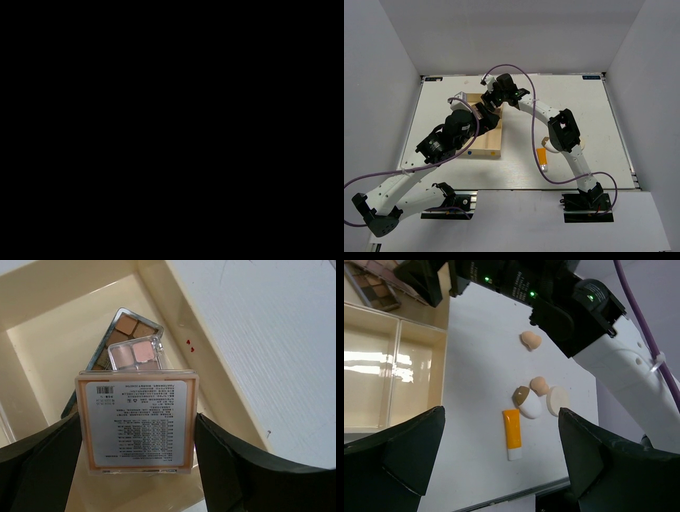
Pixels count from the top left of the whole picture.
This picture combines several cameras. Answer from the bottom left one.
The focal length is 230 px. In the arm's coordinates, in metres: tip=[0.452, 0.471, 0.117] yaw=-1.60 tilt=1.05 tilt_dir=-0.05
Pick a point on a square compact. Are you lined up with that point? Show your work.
Square compact: pixel (137, 419)
Spot straight below the gripper: (138, 418)
Gap right in the picture ~ 0.000 m
Gap up in the picture ~ -0.001 m
Picture right, in the arm's axes = (cos(yaw), sin(yaw)) = (cos(-1.60), sin(-1.60)) = (-0.029, -1.000)
Picture up, in the arm's axes = (-sin(yaw), cos(yaw)) = (1.000, -0.029)
Move = gap right * picture right + gap up * picture up = 0.000 * (-0.029, -1.000) + (-0.001) * (1.000, -0.029) = (-0.001, 0.000) m
Target = tip + move = (0.452, 0.471) + (-0.001, 0.000) = (0.451, 0.471) m
Distance to move = sqrt((-0.001)**2 + 0.000**2) = 0.001 m
Lined up (within 0.02 m)? 0.001 < 0.02, so yes
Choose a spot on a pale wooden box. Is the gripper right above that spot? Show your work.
Pale wooden box: pixel (153, 284)
Spot straight below the gripper: (138, 418)
Gap right in the picture ~ 0.013 m
Gap up in the picture ~ 0.135 m
Picture right, in the arm's axes = (cos(yaw), sin(yaw)) = (cos(-1.60), sin(-1.60)) = (-0.029, -1.000)
Picture up, in the arm's axes = (-sin(yaw), cos(yaw)) = (1.000, -0.029)
Move = gap right * picture right + gap up * picture up = 0.013 * (-0.029, -1.000) + 0.135 * (1.000, -0.029) = (0.135, -0.017) m
Target = tip + move = (0.452, 0.471) + (0.135, -0.017) = (0.587, 0.454) m
Distance to move = sqrt(0.135**2 + (-0.017)**2) = 0.136 m
Lined up (within 0.02 m)? 0.136 >= 0.02, so no
